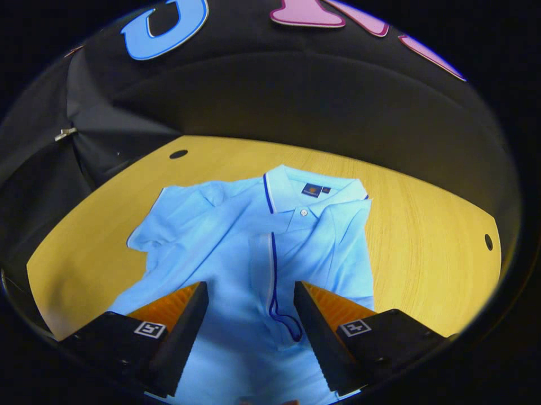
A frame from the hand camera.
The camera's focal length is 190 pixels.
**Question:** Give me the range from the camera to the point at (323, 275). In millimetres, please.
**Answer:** About 173 millimetres

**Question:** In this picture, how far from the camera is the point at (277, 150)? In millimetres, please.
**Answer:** About 397 millimetres

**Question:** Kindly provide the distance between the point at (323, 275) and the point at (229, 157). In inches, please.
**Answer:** About 12.5 inches

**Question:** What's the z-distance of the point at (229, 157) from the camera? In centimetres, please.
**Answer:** About 37.5 centimetres

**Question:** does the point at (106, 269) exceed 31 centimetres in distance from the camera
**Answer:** Nope

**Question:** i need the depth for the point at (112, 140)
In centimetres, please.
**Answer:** About 43.3 centimetres

